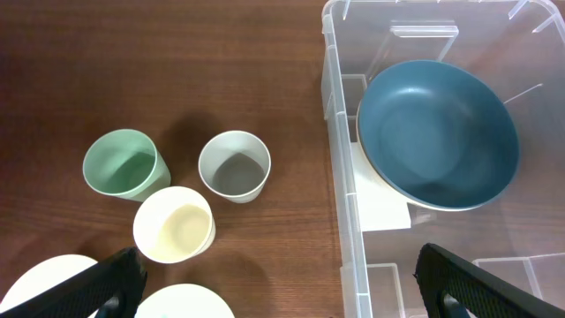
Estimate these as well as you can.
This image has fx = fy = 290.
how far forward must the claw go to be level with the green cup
25.1 centimetres.
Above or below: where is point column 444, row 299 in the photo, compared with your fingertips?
Below.
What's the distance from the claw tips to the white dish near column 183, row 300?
27.7 centimetres.
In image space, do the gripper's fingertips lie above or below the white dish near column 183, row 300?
Above.
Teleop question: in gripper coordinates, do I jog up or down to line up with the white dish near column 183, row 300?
Down.
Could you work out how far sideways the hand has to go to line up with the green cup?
Left: 20.3 centimetres.
